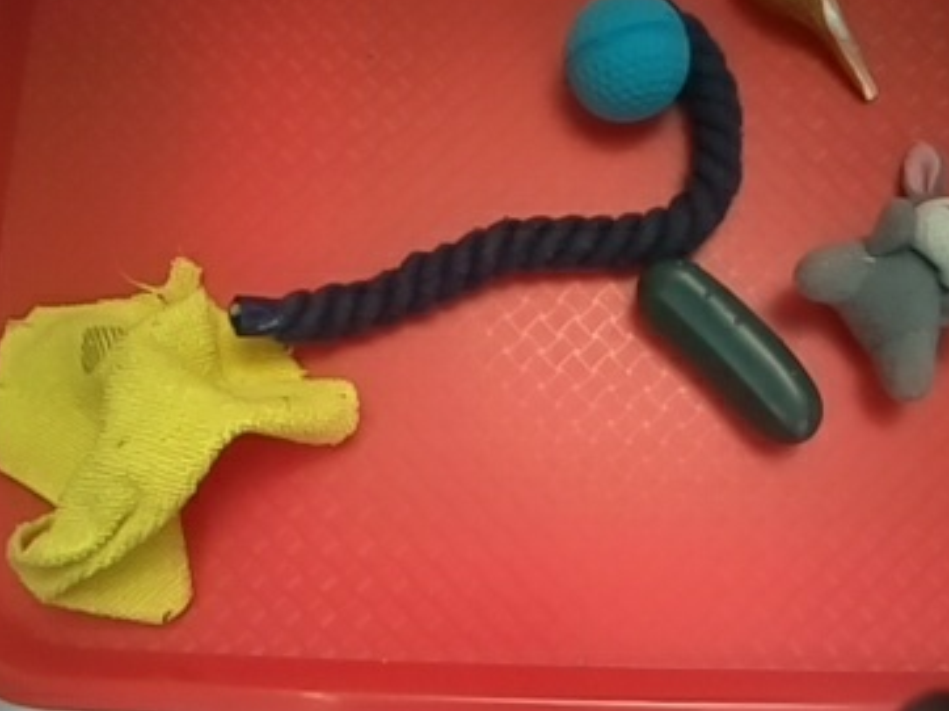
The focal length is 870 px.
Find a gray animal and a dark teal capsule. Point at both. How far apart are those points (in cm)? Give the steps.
Gray animal: at (908, 271), depth ~ 26.4 cm
Dark teal capsule: at (730, 350), depth ~ 27.0 cm
Gap across the image ~ 6.0 cm
Depth gap = 27.0 - 26.4 = 0.6 cm
Total distance = sqrt(gap across the image**2 + depth gap**2) = sqrt(6.0**2 + 0.6**2) = 6.0 cm
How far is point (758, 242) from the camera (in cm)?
29.3
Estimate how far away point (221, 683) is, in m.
0.264
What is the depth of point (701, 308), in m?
0.271
